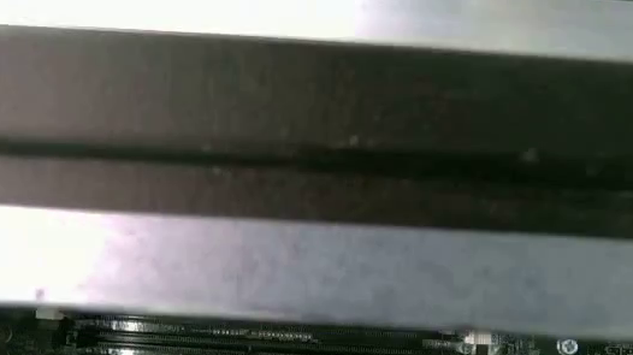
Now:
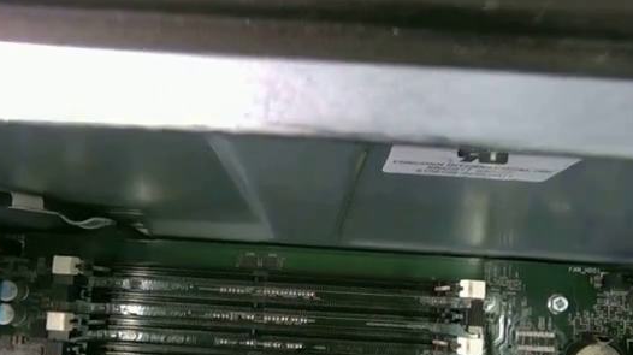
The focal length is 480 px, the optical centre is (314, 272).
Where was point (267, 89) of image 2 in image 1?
[241, 261]
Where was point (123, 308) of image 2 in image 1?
[111, 351]
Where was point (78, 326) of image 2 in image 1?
out of view
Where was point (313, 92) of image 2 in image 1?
[300, 265]
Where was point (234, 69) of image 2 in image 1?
[198, 234]
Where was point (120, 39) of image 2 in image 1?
[53, 194]
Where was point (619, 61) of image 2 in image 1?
out of view
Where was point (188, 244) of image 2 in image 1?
hidden
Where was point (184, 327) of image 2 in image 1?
out of view
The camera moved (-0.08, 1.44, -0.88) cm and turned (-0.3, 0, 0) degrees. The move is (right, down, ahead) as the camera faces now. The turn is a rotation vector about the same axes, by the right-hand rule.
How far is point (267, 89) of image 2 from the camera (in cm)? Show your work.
Same point in image 1: (241, 261)
Lens distortion: small
Without the rotation = (241, 261) rotated by (0.3, 0, 0) degrees = (241, 258)
Parallax in y = 258 - 89 = 169 px
Pixels from centre = 258 - 272 = -14 px
Depth = (focal length * move down - pixels from centre * move ahead) / parallax = (480 * 1.44 - (-14) * (-0.88)) / 169 = (691.2 - 12.32) / 169 = 678.88 / 169 = 4.0 cm
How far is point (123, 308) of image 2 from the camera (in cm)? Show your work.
Same point in image 1: (111, 351)
Lens distortion: small
Without the rotation = (111, 351) rotated by (0.3, 0, 0) degrees = (111, 348)
Parallax in y = 348 - 308 = 40 px
Pixels from centre = 348 - 272 = 76 px
Depth = (focal length * move down - pixels from centre * move ahead) / parallax = (480 * 1.44 - 76 * (-0.88)) / 40 = (691.2 - (-66.88)) / 40 = 758.08 / 40 = 19.0 cm
